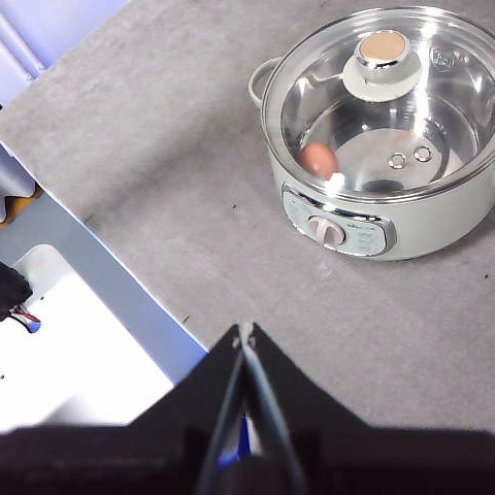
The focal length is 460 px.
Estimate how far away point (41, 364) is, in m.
0.557
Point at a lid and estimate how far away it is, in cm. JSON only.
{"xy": [435, 123], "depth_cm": 52.5}
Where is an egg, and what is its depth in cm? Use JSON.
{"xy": [318, 159], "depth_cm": 52.2}
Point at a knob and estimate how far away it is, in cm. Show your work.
Location: (327, 234)
Opposite edges: (309, 224), (344, 241)
Span in pixels = sqrt((344 - 309)^2 + (241 - 224)^2) = 39 px
True span ≈ 3.8 cm
Depth = focal length * true span / span in pixels = 460 * 3.8 / 39 = 44.8 cm
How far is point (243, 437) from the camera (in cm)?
14.6
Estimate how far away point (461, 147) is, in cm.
50.6
